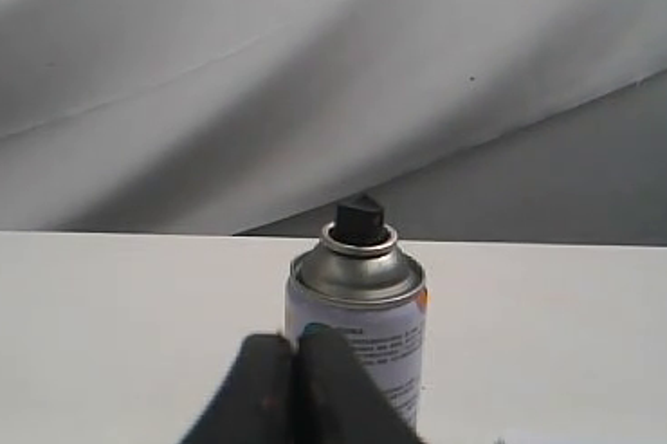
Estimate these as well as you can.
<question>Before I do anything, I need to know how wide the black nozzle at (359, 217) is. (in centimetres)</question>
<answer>2.0cm</answer>
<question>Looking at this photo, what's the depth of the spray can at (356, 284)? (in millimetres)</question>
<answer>349mm</answer>
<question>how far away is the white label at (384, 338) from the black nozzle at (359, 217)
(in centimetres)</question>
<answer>4.9cm</answer>
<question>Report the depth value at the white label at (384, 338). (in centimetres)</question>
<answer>34.9cm</answer>
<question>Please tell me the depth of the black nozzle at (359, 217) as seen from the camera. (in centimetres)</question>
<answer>35.5cm</answer>
